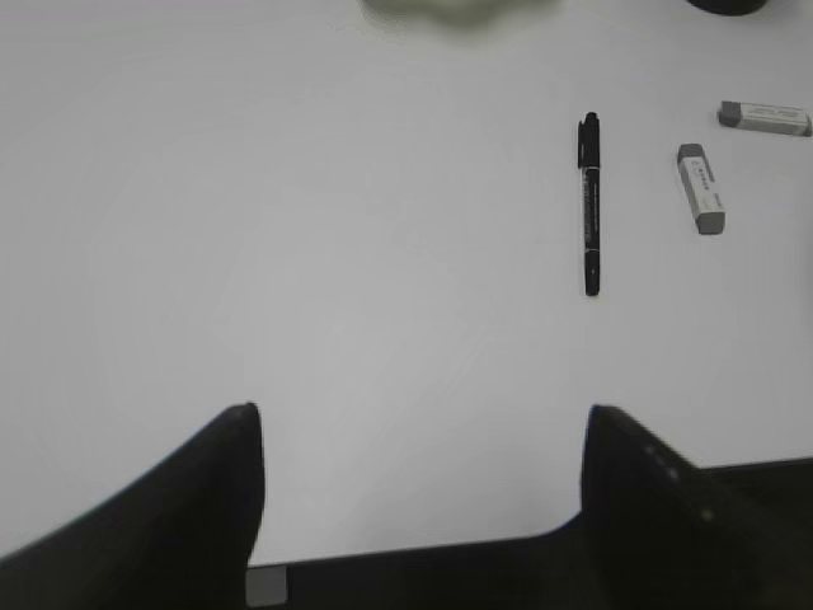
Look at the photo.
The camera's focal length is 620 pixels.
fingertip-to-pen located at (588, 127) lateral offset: right by 12.1 cm
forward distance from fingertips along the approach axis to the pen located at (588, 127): 34.4 cm
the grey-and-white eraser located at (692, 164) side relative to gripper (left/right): right
